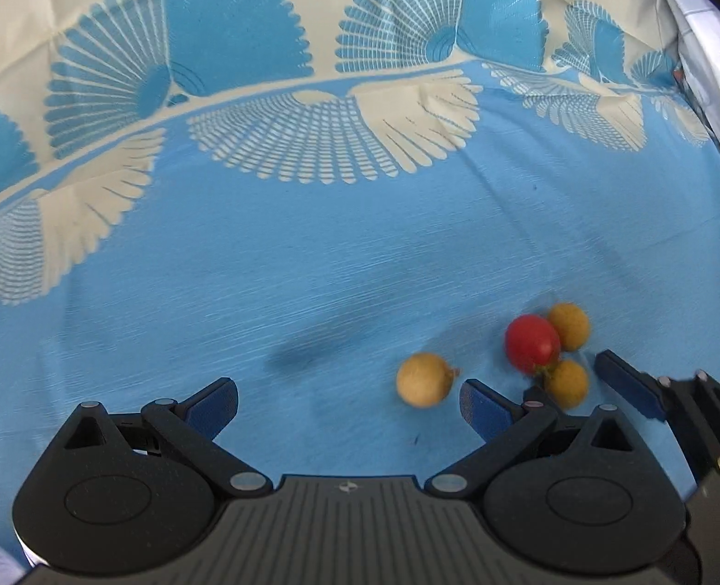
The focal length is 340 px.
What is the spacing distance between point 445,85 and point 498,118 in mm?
59

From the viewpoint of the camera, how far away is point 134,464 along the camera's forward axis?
0.183ft

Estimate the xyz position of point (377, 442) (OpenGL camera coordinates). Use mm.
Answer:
(8, -68, -145)

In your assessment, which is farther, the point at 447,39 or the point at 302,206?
the point at 447,39

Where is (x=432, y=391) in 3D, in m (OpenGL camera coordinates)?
(0.032, -0.043, -0.144)

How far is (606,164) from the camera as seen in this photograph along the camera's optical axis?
0.245m

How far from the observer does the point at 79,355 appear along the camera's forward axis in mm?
159

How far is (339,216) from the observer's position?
20.6cm

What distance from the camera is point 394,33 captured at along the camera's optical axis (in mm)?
270

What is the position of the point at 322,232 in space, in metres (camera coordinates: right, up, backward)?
(-0.022, 0.036, -0.200)

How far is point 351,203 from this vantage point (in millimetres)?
211

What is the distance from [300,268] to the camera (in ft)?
0.619

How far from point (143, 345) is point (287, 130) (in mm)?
189

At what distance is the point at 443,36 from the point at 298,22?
154 millimetres

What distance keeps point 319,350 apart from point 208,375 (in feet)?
0.194

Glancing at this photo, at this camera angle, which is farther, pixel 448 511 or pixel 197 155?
pixel 197 155

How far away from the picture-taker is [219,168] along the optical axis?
22.9 cm

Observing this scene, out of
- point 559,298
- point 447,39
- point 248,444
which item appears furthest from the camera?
point 447,39

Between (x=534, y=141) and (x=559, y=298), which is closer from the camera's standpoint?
(x=559, y=298)

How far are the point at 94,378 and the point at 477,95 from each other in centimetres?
37.5

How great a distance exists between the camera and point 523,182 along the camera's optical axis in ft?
0.729

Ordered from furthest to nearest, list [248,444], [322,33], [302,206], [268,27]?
[322,33], [268,27], [302,206], [248,444]

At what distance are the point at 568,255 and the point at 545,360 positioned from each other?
0.275ft
